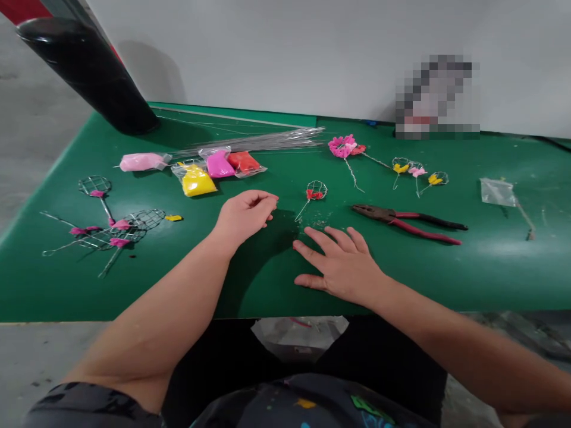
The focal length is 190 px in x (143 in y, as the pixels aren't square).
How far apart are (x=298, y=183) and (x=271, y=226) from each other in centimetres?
12.6

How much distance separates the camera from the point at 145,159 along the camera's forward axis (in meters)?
0.33

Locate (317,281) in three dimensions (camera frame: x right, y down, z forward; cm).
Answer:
(4.3, 12.1, 25.1)

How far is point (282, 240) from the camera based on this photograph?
11.70 inches

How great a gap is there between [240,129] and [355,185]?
295 millimetres

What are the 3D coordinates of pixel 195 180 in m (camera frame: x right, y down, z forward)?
(-0.153, -0.076, 0.322)

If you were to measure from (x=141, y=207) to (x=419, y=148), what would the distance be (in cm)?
60.1

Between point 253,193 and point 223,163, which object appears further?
point 223,163

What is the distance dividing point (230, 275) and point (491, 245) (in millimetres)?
465

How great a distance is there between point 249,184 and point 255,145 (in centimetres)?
12.4

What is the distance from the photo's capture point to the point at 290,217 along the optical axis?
1.055ft

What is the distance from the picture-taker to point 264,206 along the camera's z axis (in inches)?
9.83

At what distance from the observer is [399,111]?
1.466 ft

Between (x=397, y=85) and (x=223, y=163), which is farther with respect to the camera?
(x=397, y=85)

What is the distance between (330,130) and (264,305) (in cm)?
48.1

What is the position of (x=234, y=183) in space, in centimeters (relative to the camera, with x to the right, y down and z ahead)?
(-9.3, -7.5, 34.8)

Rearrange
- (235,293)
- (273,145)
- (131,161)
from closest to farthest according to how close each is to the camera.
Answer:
(235,293) < (131,161) < (273,145)

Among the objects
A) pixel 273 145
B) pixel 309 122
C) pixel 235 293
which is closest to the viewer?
pixel 235 293

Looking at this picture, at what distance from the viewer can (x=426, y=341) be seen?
0.20 m

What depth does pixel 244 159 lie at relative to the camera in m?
0.35

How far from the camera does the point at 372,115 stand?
44.8 centimetres

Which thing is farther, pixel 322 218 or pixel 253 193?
pixel 322 218

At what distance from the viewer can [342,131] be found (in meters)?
0.44
